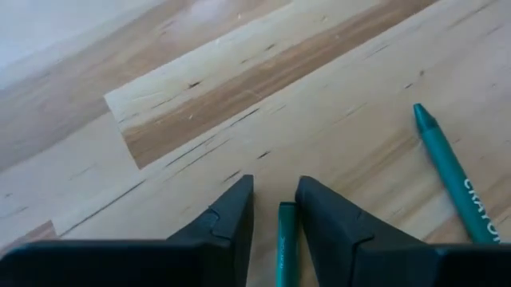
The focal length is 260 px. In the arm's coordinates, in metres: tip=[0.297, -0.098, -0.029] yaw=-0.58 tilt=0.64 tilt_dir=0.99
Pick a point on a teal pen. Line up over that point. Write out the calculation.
Teal pen: pixel (483, 233)
Spot straight below the gripper: (281, 190)
Error right in the image ≈ 0.064 m
Error up in the image ≈ -0.017 m
Image right, in the arm's axes = (cos(yaw), sin(yaw)) = (cos(-0.58), sin(-0.58)) = (0.836, -0.548)
Image up, in the arm's axes = (-sin(yaw), cos(yaw)) = (0.548, 0.836)
Move = error right × image right + error up × image up = 0.064 × (0.836, -0.548) + (-0.017) × (0.548, 0.836) = (0.044, -0.049) m
Target = tip + move = (0.297, -0.098) + (0.044, -0.049) = (0.341, -0.147) m
Length of the move = √(0.044² + (-0.049)²) = 0.066 m
Lined up already (within 0.02 m)? 0.066 ≥ 0.02, so no
